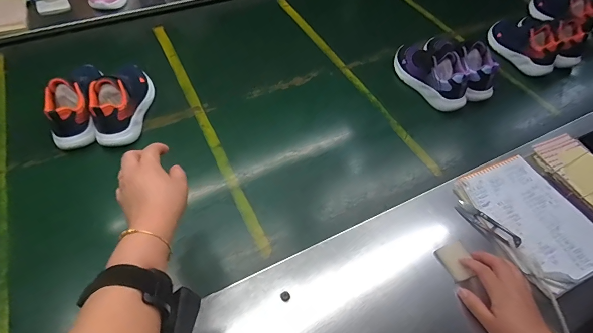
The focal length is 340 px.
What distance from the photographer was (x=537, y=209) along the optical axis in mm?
531

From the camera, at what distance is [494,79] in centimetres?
71.1

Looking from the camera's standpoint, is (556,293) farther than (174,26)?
No

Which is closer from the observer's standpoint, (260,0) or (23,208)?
(23,208)

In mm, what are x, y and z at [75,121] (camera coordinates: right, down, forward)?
(-384, -79, 602)

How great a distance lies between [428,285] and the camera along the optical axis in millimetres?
466

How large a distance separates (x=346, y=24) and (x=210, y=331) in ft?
3.855

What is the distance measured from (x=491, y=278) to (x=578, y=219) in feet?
0.682

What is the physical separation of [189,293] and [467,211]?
0.434m

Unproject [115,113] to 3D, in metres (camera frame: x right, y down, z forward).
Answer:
(-0.316, -0.092, 0.603)

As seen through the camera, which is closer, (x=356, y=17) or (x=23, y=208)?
(x=23, y=208)

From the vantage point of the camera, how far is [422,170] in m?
0.624

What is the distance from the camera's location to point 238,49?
0.957 metres

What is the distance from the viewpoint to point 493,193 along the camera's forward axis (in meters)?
0.549

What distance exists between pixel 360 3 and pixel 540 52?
61.2 centimetres

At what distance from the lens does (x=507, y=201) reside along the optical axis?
542 millimetres

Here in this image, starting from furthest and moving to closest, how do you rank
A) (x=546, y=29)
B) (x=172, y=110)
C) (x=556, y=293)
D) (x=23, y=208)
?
(x=172, y=110) > (x=546, y=29) > (x=23, y=208) > (x=556, y=293)

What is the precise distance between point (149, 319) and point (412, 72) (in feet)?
2.268

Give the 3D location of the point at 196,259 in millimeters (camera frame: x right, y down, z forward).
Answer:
(-193, 182, 658)

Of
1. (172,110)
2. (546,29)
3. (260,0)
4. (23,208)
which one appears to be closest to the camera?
(23,208)

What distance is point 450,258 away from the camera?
485 millimetres

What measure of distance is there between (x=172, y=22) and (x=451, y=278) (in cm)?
96.6

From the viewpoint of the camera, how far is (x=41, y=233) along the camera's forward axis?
599 mm
